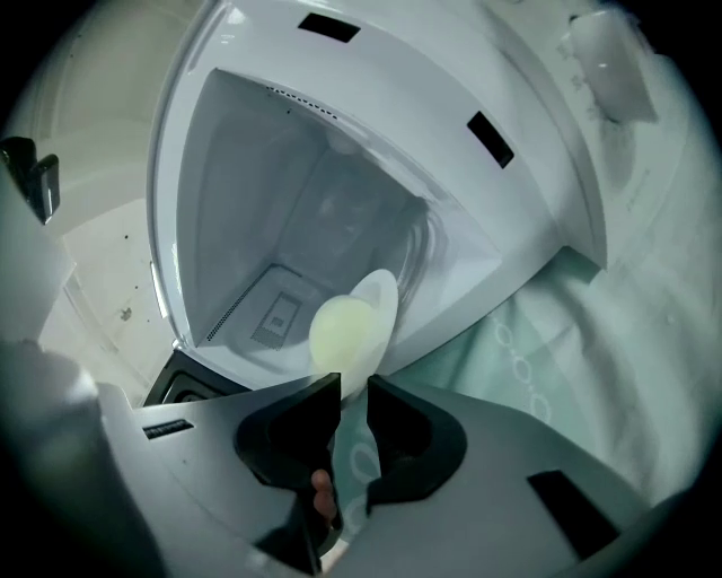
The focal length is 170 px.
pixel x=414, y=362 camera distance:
16 centimeters
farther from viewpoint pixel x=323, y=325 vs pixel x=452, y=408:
pixel x=323, y=325
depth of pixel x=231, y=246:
21 centimeters
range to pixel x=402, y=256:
18 centimeters
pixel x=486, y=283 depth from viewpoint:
9 centimeters
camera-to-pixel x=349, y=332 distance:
14 centimeters
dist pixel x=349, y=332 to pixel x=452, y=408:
10 centimeters
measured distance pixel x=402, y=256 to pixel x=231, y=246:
23 centimeters
